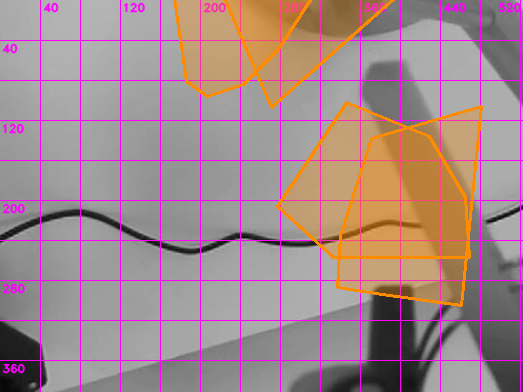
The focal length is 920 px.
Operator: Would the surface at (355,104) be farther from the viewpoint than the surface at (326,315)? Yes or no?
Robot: No
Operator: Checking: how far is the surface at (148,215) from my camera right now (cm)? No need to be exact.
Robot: 54 cm
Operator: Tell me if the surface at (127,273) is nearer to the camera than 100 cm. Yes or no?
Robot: Yes
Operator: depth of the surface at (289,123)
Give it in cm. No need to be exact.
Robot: 53 cm
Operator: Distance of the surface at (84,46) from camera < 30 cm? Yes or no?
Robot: No
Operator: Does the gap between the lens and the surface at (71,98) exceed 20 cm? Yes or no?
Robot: Yes
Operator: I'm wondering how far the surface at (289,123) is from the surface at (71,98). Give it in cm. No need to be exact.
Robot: 12 cm
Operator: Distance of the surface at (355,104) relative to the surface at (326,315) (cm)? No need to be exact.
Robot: 21 cm
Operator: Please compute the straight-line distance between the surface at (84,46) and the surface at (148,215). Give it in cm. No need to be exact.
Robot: 12 cm
